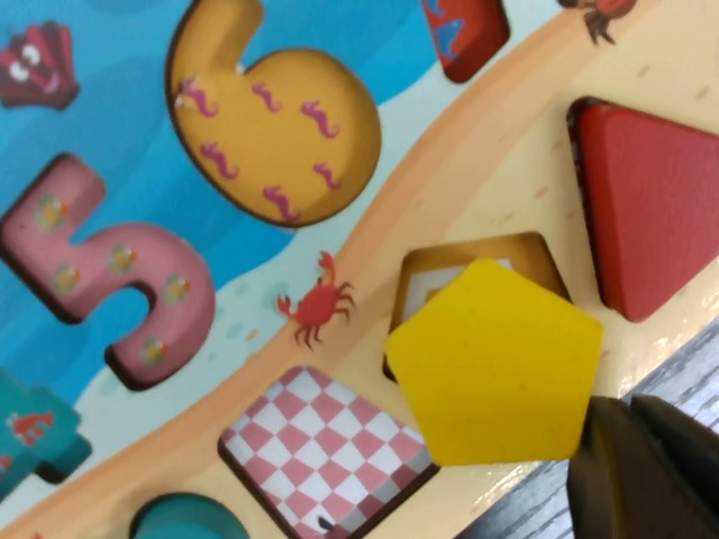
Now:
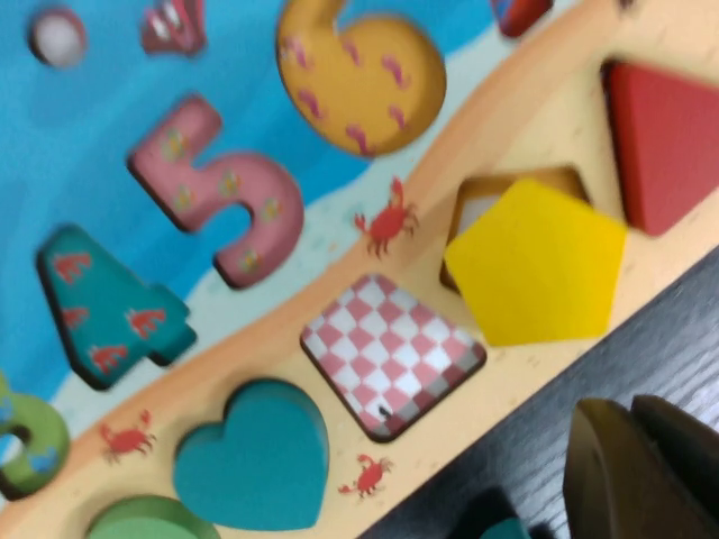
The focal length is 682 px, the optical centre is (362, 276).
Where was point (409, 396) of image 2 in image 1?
[354, 504]
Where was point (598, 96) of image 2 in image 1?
[568, 146]
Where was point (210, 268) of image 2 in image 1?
[103, 365]
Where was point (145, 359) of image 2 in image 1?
[31, 475]
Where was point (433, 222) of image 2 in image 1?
[372, 304]
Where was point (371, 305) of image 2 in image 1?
[303, 401]
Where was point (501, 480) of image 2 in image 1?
out of view
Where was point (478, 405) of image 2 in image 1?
[437, 513]
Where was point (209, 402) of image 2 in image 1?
[112, 523]
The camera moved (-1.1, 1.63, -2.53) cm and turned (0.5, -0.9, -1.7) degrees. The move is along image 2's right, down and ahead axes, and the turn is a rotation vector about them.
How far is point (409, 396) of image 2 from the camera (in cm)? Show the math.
Match in image 1: (354, 504)
Lens distortion: small
Corrected for the turn = (354, 504) rotated by (-0.5, 0.9, 1.7) degrees = (358, 510)
Shift in y = 510 - 396 = 114 px
Pixels from centre = 510 - 276 = 234 px
Depth = (focal length * move down - pixels from centre * move ahead) / shift = (682 * 1.63 - 234 * (-2.53)) / 114 = (1111.66 - (-592.02)) / 114 = 1703.68 / 114 = 14.9 cm
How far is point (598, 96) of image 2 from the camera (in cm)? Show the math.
Match in image 1: (568, 146)
Lens distortion: small
Corrected for the turn = (568, 146) rotated by (-0.5, 0.9, 1.7) degrees = (583, 158)
Shift in y = 158 - 96 = 62 px
Pixels from centre = 158 - 276 = -118 px
Depth = (focal length * move down - pixels from centre * move ahead) / shift = (682 * 1.63 - (-118) * (-2.53)) / 62 = (1111.66 - 298.54) / 62 = 813.12 / 62 = 13.1 cm
